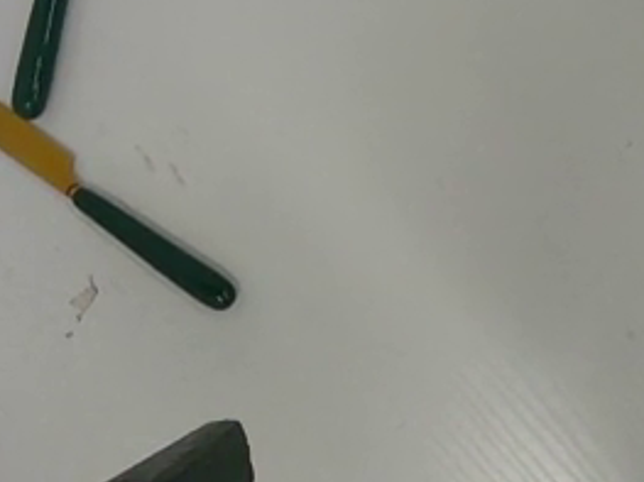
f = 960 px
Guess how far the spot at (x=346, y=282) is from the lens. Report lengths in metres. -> Looks like 0.404 metres.
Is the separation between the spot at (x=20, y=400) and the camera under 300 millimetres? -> no
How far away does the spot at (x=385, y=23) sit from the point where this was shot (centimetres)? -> I'd say 40.4 centimetres.
